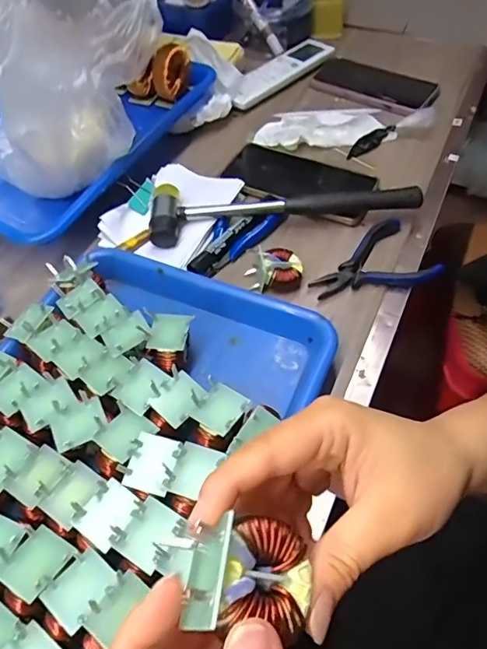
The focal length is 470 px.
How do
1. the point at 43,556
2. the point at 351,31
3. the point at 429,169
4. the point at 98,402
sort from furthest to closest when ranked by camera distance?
the point at 351,31 > the point at 429,169 > the point at 98,402 > the point at 43,556

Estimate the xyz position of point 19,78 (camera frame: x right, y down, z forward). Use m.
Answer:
(-0.170, -0.186, 0.357)

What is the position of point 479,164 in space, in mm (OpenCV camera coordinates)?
(686, -465, 1367)

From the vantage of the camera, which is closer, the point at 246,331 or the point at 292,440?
the point at 292,440

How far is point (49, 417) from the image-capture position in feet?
1.070

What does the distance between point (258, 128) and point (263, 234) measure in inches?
7.59

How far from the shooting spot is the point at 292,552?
6.78 inches

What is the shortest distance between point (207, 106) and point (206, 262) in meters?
0.225

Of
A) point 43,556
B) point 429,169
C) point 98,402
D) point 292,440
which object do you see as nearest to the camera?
point 292,440

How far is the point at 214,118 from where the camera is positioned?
0.565 meters

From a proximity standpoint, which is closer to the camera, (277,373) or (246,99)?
(277,373)

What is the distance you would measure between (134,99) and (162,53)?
0.215ft

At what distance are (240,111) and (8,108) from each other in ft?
1.033

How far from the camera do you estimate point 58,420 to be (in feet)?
1.066

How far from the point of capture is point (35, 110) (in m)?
0.371

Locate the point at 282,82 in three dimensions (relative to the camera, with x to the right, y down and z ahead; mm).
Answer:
(51, -317, 616)

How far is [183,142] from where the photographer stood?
1.894ft

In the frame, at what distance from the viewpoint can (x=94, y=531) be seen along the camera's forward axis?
281 millimetres

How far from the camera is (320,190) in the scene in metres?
0.555

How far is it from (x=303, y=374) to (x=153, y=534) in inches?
6.44

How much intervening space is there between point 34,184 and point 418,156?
44.6 cm

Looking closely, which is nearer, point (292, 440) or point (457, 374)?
point (292, 440)

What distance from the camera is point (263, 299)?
397 millimetres
